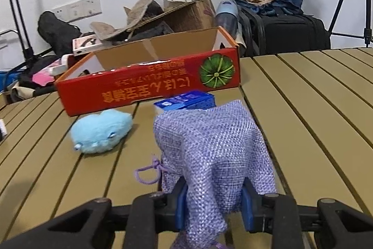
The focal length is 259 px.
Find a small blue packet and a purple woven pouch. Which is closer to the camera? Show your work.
Small blue packet: pixel (184, 100), depth ≈ 35.4 cm
Purple woven pouch: pixel (210, 145), depth ≈ 13.2 cm
Depths: 13.2 < 35.4
Closer to the camera: purple woven pouch
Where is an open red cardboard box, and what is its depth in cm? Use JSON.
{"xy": [148, 87], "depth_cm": 42.2}
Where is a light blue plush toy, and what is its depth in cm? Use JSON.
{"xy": [101, 132], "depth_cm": 30.0}
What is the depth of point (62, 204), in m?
0.234
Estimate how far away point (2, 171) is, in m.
0.300
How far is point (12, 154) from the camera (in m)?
0.342
